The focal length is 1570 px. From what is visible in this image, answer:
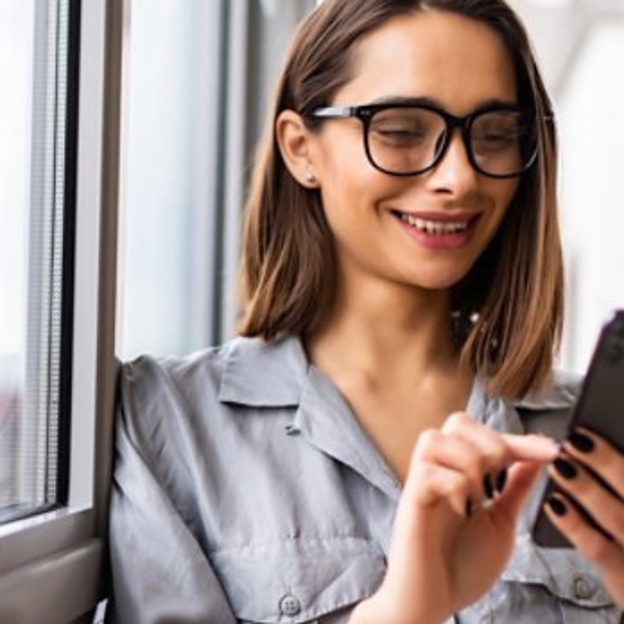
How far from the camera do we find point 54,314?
1375 millimetres

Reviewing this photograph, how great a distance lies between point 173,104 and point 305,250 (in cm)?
72

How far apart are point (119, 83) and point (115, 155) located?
65mm

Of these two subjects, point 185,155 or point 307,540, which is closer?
point 307,540

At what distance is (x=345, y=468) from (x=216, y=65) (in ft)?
3.49

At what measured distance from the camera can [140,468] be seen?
52.8 inches

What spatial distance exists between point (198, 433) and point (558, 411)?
36 cm

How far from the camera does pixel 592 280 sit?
7.61ft

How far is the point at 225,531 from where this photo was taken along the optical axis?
1345 mm

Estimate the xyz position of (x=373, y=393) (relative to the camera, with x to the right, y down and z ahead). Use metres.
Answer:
(0.06, 0.08, 1.46)

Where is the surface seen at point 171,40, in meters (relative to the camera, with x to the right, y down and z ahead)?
(-0.19, -0.36, 2.12)

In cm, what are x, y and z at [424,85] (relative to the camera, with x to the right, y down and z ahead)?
(10, -20, 138)

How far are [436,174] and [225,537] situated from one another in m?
0.36

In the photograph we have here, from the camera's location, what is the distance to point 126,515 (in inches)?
52.5

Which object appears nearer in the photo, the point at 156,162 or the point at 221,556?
the point at 221,556

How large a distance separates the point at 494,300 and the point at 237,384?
264 millimetres

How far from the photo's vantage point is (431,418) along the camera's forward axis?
4.82 ft

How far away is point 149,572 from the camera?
130 centimetres

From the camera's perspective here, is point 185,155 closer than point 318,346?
No

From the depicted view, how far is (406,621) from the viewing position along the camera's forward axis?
43.6 inches

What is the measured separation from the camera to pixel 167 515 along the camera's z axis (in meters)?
1.31
